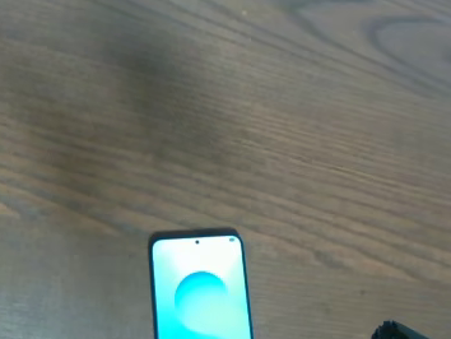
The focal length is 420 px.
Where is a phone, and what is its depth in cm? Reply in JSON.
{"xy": [201, 312], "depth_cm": 31.2}
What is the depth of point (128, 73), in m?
0.350
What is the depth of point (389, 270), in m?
0.368
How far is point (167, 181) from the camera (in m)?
0.337
